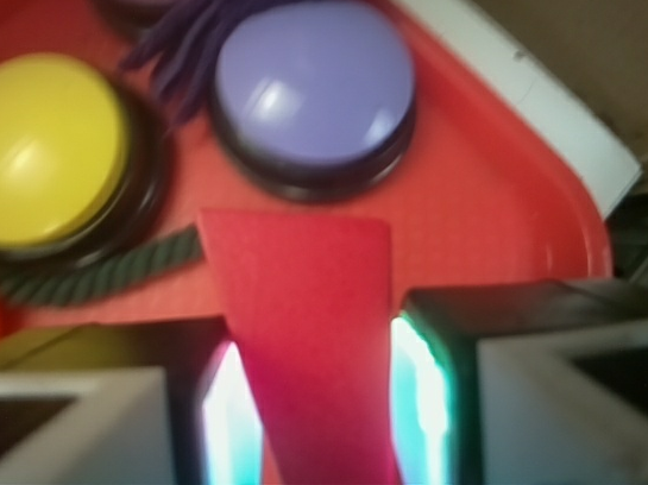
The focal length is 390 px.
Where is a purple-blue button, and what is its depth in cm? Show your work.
Position in the image: (314, 93)
Edges: (210, 113), (415, 90)
Size in pixels = √((415 − 210)² + (113 − 90)²) = 206 px
Actual size ≈ 7.5 cm
Depth = focal length × actual size / size in pixels = 390 × 7.5 / 206 = 14.2 cm
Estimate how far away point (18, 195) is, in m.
0.124
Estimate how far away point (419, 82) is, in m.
0.173
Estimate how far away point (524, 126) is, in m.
0.158
